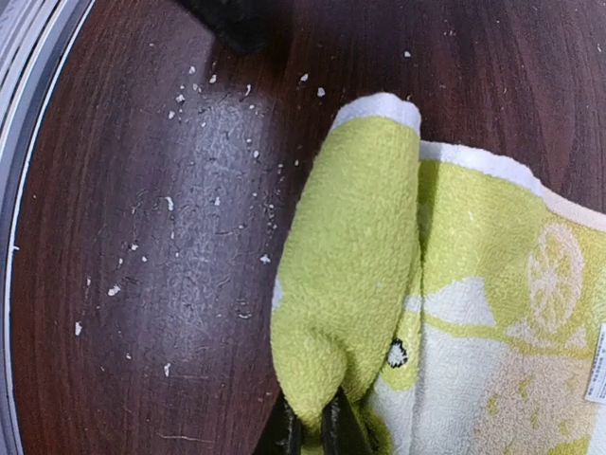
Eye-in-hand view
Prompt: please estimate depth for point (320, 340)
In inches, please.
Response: It's about 2.9 in away.

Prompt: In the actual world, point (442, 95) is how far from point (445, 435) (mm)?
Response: Roughly 127 mm in a straight line.

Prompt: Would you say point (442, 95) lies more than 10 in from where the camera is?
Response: no

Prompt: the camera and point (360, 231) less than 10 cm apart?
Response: yes

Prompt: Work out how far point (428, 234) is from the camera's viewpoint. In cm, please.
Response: 8.8 cm, roughly.

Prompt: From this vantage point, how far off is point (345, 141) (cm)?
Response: The depth is 7.8 cm.

